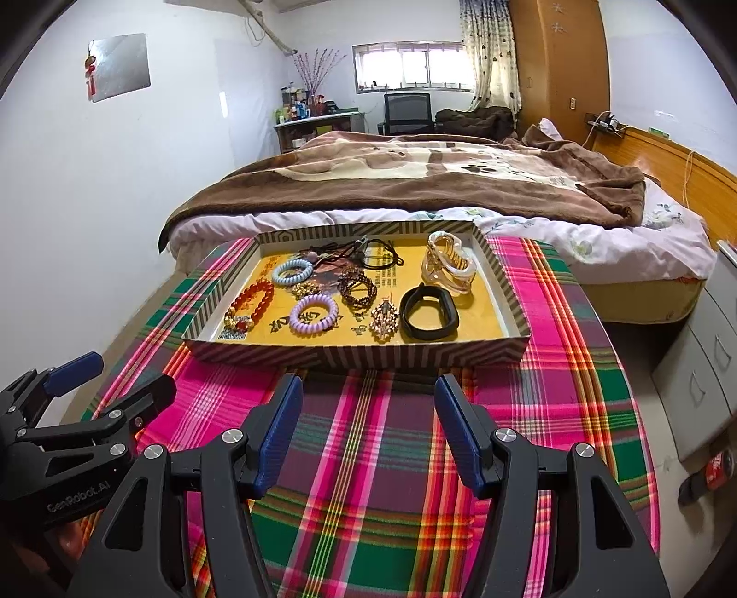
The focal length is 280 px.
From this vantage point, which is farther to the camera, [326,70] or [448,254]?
[326,70]

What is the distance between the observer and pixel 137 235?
1046mm

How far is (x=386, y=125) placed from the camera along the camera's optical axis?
2.210 metres

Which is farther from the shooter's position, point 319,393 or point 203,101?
point 203,101

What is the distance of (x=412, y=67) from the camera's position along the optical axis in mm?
1965

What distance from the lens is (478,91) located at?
5.981 ft

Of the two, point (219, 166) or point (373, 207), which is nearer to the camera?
point (373, 207)

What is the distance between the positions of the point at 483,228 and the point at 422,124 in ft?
7.348

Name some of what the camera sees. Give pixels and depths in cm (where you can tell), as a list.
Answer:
- striped cardboard tray [350,357]: 22.7 cm
- red bead bracelet [251,301]
- brown blanket [415,180]: 78.8 cm
- purple coil tie [314,314]
- blue coil hair tie [291,272]
- black band [429,314]

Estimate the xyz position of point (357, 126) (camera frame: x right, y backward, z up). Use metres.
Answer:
(-0.079, -2.201, 1.667)

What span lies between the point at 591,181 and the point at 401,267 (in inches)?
47.80

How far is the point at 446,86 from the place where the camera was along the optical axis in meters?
2.002

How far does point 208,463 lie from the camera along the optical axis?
0.060 metres

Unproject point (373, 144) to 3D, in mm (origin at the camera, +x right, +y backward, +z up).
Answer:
(34, -1228, 808)

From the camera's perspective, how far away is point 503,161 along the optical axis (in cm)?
103.5

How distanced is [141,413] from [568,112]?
2.361 metres

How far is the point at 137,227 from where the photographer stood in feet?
3.382

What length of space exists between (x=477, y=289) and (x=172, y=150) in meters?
1.722
